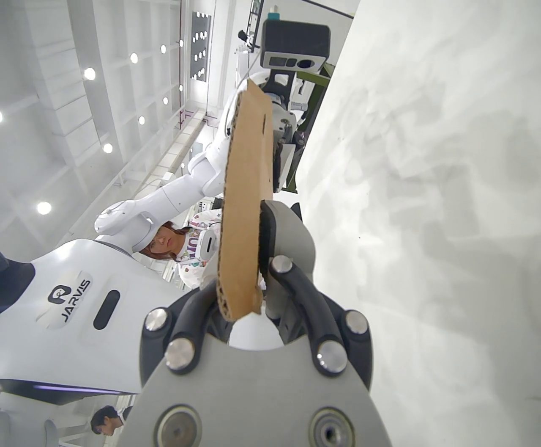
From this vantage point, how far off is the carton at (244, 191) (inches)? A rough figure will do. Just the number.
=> 4
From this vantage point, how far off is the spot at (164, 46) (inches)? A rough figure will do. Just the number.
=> 187
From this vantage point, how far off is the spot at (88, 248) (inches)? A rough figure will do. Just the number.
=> 16
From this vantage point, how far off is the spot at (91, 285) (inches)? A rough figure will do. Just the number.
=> 13
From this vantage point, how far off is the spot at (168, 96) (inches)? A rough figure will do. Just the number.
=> 222
